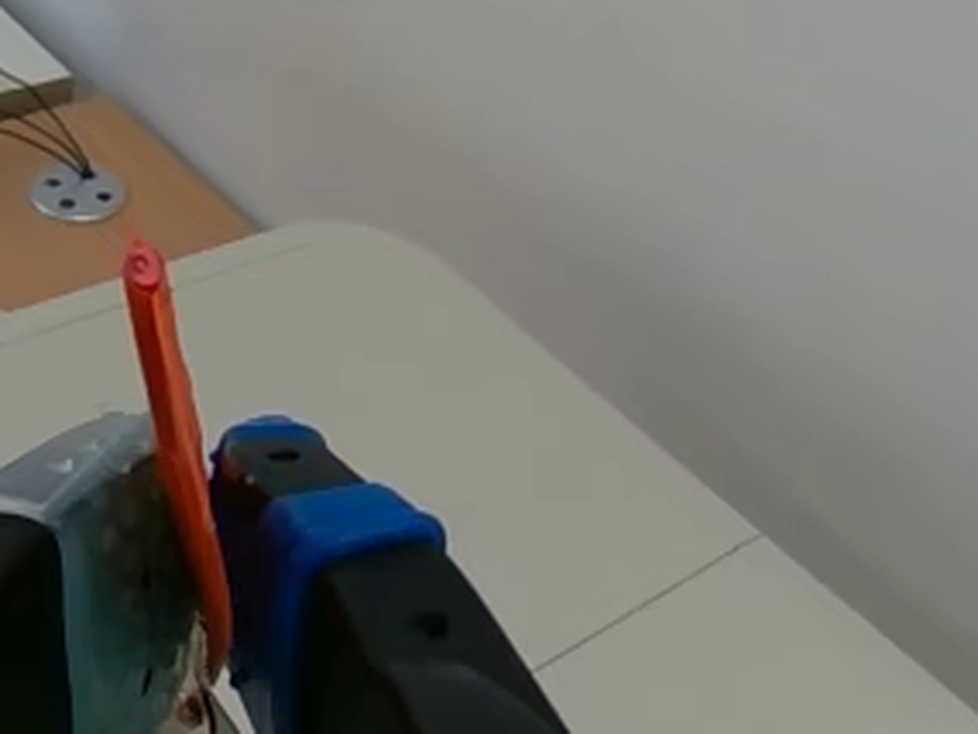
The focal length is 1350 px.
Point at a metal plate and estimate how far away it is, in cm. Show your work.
Location: (73, 197)
Opposite edges: (29, 193), (125, 193)
Size in the image = 125 - 29 = 96 px
Real size ≈ 7.4 cm
Depth = focal length × real size / size in the image = 1350 × 7.4 / 96 = 104.1 cm
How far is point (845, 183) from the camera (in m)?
0.65
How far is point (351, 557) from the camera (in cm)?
10.1
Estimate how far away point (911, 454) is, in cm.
67.0
